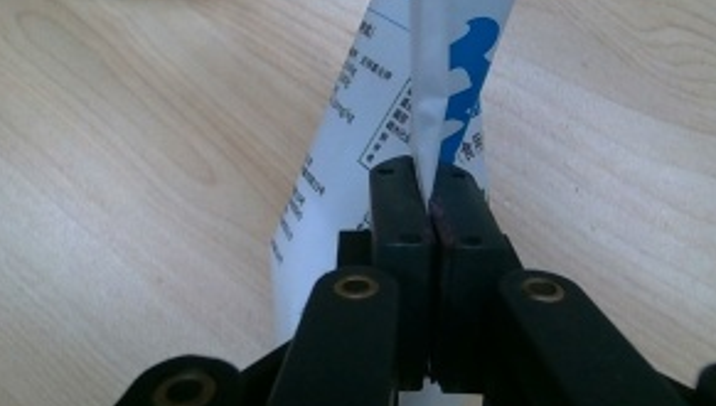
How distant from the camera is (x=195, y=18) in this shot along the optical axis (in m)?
0.209

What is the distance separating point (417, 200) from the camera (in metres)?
0.093

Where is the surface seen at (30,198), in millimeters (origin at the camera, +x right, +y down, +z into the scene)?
(-122, -2, 202)

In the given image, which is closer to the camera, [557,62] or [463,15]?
[463,15]

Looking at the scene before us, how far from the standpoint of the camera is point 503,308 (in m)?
0.072

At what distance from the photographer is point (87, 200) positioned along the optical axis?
20.1 centimetres

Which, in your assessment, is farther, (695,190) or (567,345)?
(695,190)

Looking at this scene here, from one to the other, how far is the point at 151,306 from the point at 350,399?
0.161 meters

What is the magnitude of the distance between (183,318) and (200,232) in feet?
0.103

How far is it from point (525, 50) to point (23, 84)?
0.195m

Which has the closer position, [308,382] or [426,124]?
[308,382]

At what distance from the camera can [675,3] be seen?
20.5 centimetres

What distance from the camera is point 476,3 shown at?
0.093 m

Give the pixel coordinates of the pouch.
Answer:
[439, 75]

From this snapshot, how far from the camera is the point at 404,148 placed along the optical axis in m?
0.117

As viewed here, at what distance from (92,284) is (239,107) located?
0.084 m

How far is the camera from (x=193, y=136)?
203 millimetres

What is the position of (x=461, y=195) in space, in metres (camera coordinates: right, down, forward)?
(0.018, -0.001, 0.095)
